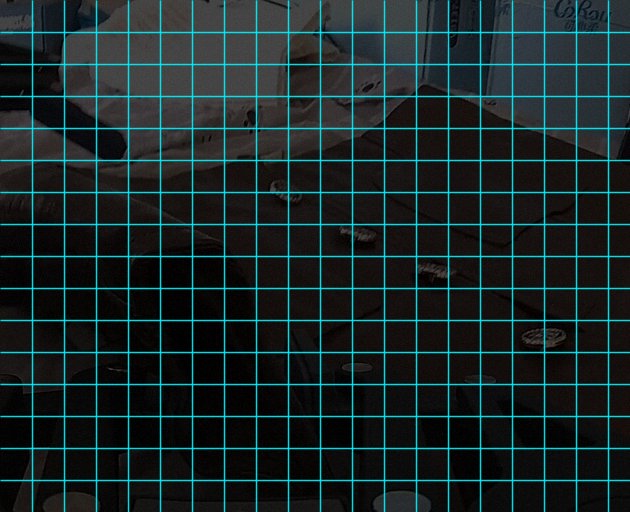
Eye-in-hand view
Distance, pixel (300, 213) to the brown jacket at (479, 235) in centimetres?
10.5
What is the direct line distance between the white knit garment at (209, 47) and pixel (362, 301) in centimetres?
40.6
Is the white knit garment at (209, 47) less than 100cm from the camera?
Yes.
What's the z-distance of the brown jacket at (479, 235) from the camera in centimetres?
31.1
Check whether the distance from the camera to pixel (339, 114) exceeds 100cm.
No.
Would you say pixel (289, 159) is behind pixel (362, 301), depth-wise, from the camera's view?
Yes.
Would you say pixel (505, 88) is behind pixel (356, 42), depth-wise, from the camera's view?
No.
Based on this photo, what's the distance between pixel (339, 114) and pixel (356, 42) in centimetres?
18.5
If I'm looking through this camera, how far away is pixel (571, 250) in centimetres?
29.8
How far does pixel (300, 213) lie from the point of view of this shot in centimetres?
32.3
